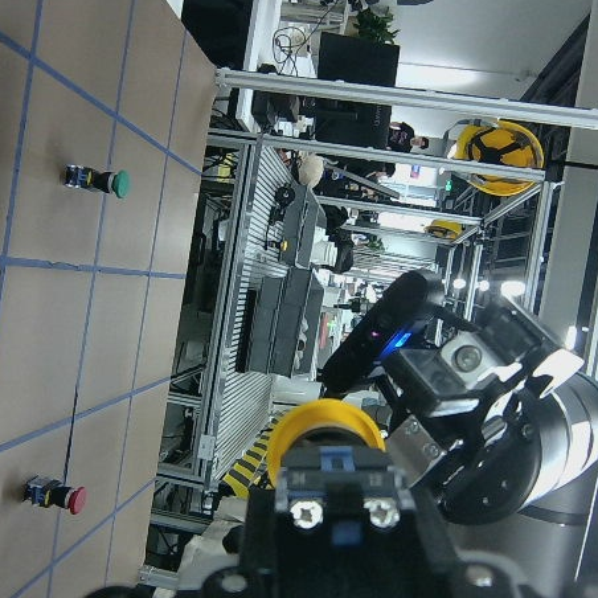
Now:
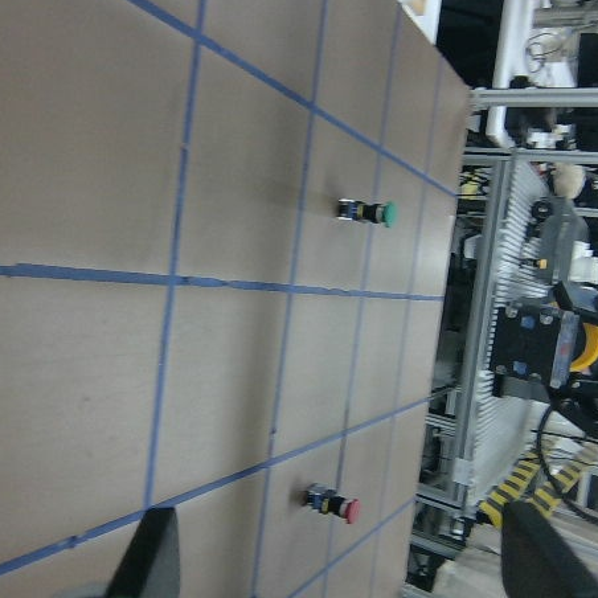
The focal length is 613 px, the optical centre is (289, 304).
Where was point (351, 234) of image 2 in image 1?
[81, 204]
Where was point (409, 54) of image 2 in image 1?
[149, 20]
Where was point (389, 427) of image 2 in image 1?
[126, 409]
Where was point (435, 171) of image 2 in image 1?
[179, 146]
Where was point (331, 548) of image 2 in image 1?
[57, 541]
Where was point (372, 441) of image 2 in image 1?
[106, 424]
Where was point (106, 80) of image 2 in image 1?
out of view
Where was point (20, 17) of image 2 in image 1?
out of view
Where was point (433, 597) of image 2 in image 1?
[171, 574]
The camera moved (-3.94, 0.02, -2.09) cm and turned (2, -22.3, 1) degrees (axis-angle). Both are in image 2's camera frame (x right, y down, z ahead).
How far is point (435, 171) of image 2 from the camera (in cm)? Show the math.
In image 1: (179, 146)
Lens distortion: small
Without the rotation = (179, 146) rotated by (-2, 22.3, -1) degrees = (418, 168)
Parallax in x = 418 - 435 = -17 px
Pixels from centre = 418 - 289 = 129 px
Depth = (focal length * move right - pixels from centre * move ahead) / parallax = (613 * (-3.94) - 129 * (-2.09)) / (-17) = (-2415.22 - (-269.61)) / (-17) = -2145.61 / (-17) = 126.2 cm
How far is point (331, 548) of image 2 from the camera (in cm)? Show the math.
In image 1: (57, 541)
Lens distortion: small
Without the rotation = (57, 541) rotated by (-2, 22.3, -1) degrees = (309, 552)
Parallax in x = 309 - 331 = -22 px
Pixels from centre = 309 - 289 = 20 px
Depth = (focal length * move right - pixels from centre * move ahead) / parallax = (613 * (-3.94) - 20 * (-2.09)) / (-22) = (-2415.22 - (-41.8)) / (-22) = -2373.42 / (-22) = 107.9 cm
